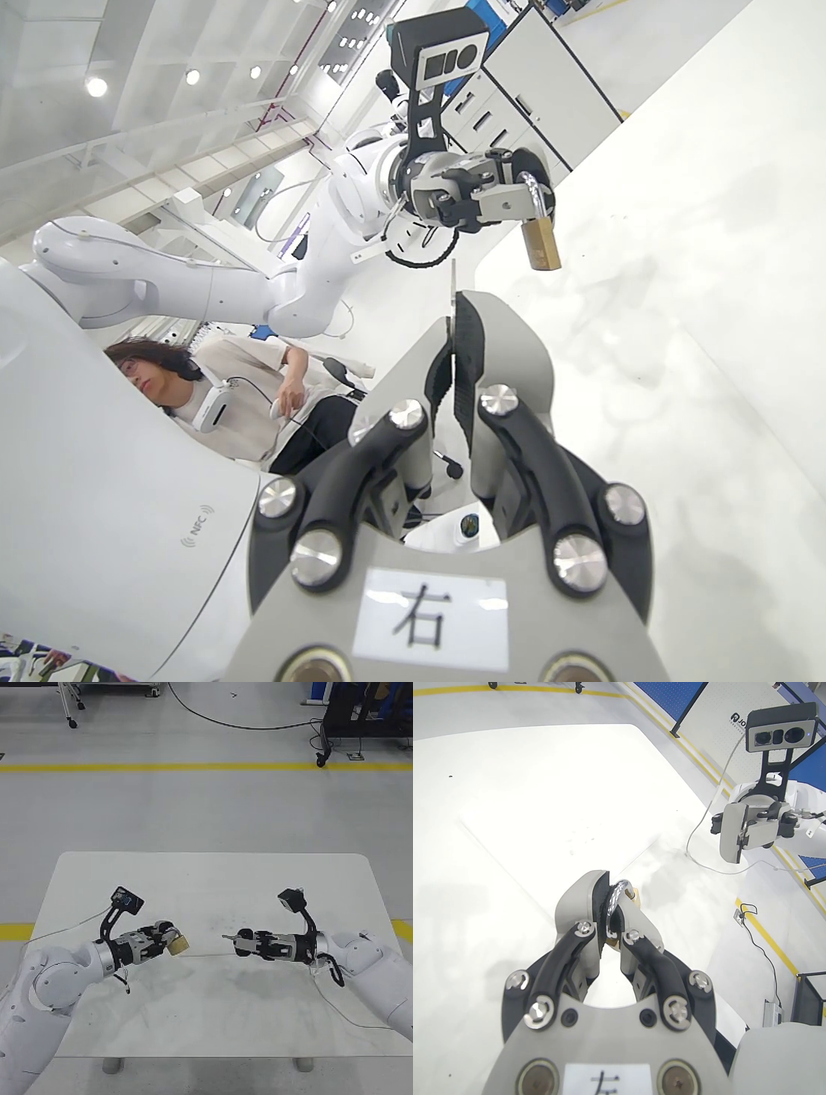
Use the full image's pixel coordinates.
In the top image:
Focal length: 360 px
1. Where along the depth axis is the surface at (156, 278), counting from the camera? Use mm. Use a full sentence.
Along the camera's viewing axis, the surface at (156, 278) is 486 millimetres out.
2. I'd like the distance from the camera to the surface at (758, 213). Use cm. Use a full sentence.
The camera sees the surface at (758, 213) at a depth of 23.8 centimetres.
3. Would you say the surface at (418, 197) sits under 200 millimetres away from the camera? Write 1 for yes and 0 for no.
0
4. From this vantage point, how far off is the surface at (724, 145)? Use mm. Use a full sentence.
From the viewpoint of this photo, the surface at (724, 145) is 301 millimetres away.
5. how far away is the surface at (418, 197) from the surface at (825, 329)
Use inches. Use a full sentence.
As the crow flies, the surface at (825, 329) to the surface at (418, 197) is 10.4 inches.
